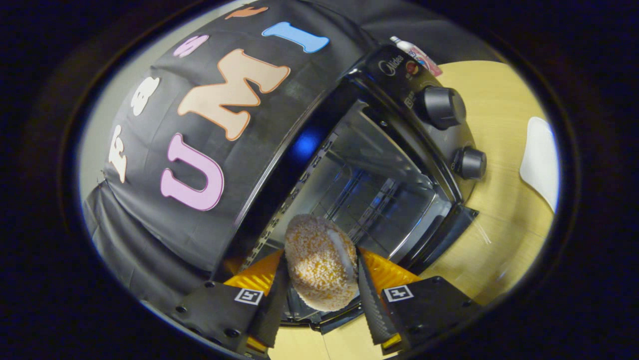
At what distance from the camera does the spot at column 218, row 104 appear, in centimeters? Around 42.4cm.
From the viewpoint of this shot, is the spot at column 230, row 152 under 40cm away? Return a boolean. False
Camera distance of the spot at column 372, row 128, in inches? 3.9in from the camera.
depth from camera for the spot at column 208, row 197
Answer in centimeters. It's roughly 53.8cm from the lens.
